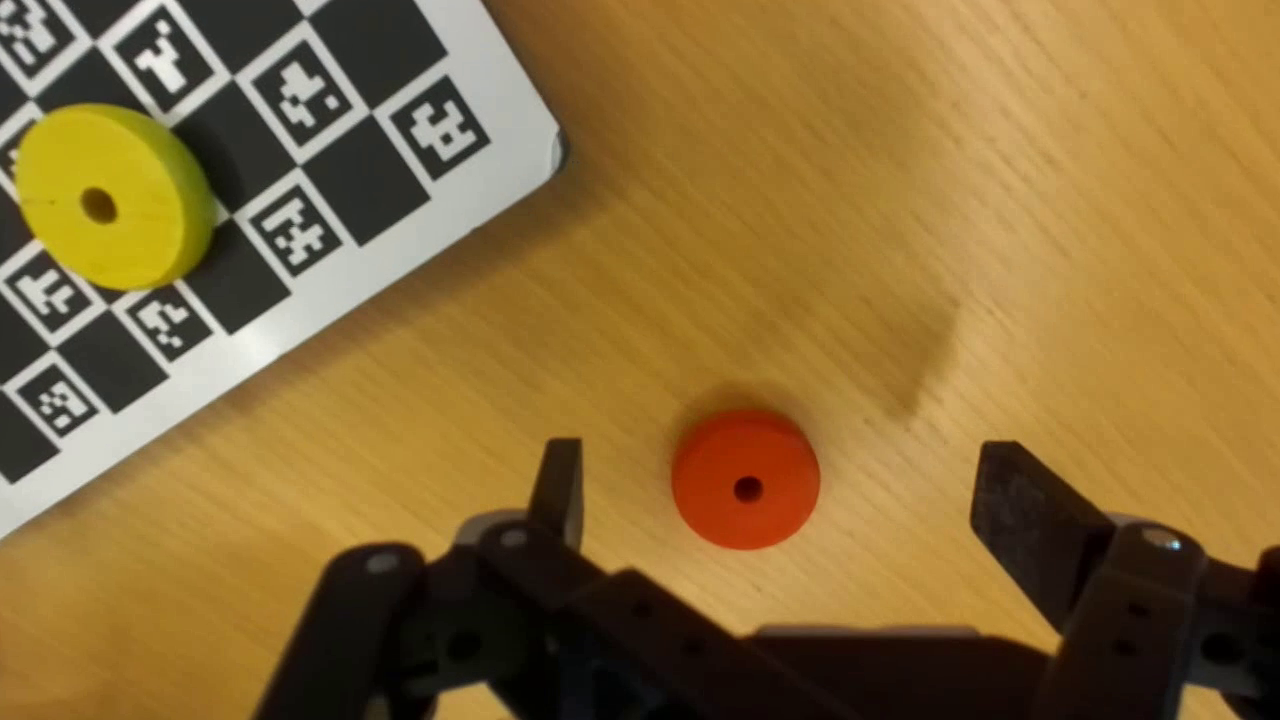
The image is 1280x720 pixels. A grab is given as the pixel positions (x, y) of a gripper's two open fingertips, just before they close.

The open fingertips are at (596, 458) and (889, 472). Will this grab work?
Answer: Yes

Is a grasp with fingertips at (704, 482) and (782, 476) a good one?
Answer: No

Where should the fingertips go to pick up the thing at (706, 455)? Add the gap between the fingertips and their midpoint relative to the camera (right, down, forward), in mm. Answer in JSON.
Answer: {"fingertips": [[633, 493], [856, 450]], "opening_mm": 58, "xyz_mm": [26, 28, 188]}

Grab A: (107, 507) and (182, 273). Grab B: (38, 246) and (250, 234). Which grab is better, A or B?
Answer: B

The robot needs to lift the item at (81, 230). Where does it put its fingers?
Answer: [[64, 44], [186, 327]]

